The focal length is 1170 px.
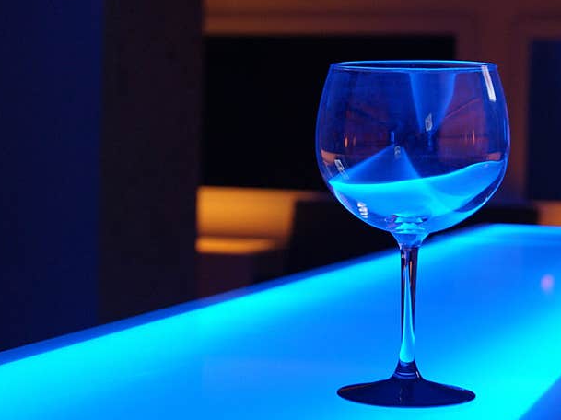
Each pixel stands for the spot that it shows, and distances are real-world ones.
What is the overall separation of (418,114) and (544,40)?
519 cm

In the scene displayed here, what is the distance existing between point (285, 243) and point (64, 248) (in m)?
3.15

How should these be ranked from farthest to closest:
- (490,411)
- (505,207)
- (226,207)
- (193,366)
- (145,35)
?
(226,207) > (505,207) > (145,35) > (193,366) > (490,411)

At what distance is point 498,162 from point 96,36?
2214 mm

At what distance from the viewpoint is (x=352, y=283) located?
114 cm

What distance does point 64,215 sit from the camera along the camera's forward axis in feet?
9.24

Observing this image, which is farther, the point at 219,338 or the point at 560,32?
the point at 560,32

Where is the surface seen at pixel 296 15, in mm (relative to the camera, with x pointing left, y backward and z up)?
(-80, -5974, 993)

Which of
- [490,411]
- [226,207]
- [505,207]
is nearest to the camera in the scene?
[490,411]

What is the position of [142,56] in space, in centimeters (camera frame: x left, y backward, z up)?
(34, -292, 38)

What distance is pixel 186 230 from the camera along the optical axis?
10.5ft

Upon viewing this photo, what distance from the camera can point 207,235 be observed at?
630cm

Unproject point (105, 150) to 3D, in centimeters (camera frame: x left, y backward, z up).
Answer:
(42, -280, 14)

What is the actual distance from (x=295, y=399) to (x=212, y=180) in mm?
5483

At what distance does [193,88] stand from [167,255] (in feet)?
1.51

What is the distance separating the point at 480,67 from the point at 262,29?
215 inches

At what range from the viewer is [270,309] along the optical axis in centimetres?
98

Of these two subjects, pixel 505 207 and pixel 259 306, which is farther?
pixel 505 207

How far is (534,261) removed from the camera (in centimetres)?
133

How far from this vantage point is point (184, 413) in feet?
2.04

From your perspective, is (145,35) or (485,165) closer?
(485,165)

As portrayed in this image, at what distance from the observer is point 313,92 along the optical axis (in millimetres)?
5907

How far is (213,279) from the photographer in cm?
493
